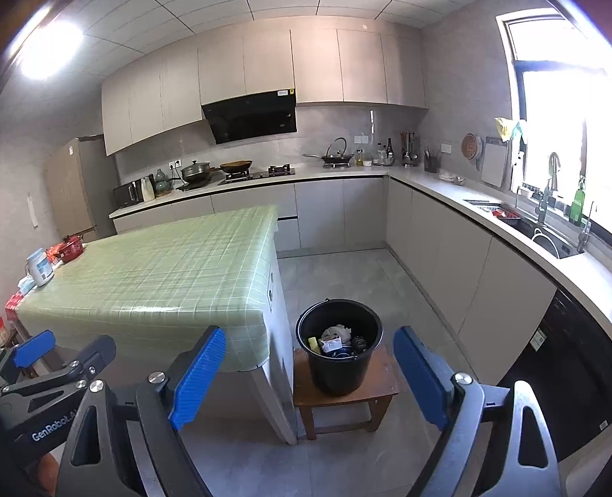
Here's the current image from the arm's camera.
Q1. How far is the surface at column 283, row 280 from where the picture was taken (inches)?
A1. 77.2 inches

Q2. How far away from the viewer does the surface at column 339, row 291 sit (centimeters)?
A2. 177.4 centimeters

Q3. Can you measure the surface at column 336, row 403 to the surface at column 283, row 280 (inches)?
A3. 54.7 inches

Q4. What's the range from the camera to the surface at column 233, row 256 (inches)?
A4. 23.6 inches

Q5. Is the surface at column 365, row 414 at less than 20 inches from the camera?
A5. No

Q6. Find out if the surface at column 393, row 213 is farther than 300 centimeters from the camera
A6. No

